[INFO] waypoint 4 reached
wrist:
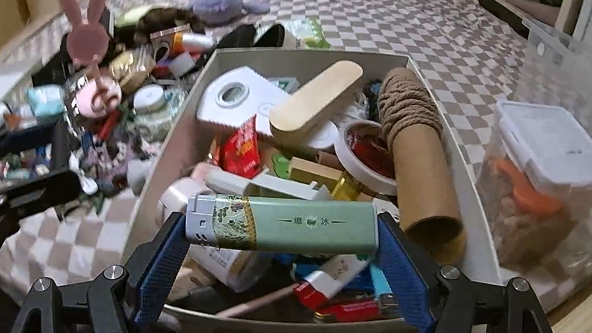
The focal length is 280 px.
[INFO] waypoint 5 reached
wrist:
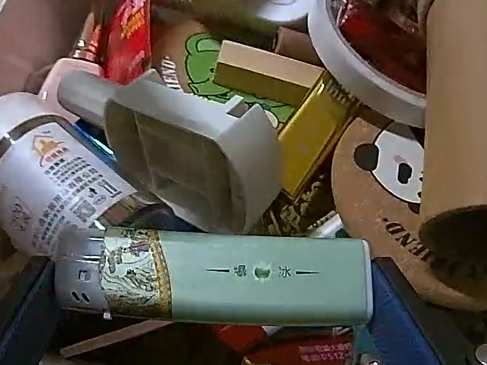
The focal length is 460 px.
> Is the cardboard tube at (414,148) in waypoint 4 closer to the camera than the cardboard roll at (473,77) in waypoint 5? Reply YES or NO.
NO
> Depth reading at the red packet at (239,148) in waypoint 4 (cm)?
24.1 cm
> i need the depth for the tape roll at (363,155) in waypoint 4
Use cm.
21.9 cm
